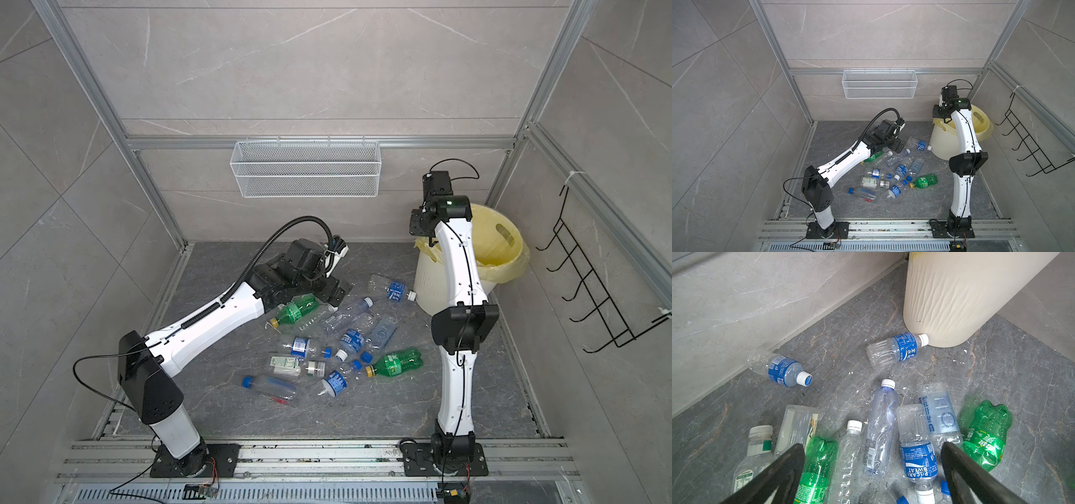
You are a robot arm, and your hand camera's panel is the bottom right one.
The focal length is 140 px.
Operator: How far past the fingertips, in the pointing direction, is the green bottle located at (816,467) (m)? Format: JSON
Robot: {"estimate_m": 0.097}
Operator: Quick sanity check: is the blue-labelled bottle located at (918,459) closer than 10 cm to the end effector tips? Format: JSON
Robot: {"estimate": false}
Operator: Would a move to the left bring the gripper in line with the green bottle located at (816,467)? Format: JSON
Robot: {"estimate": true}
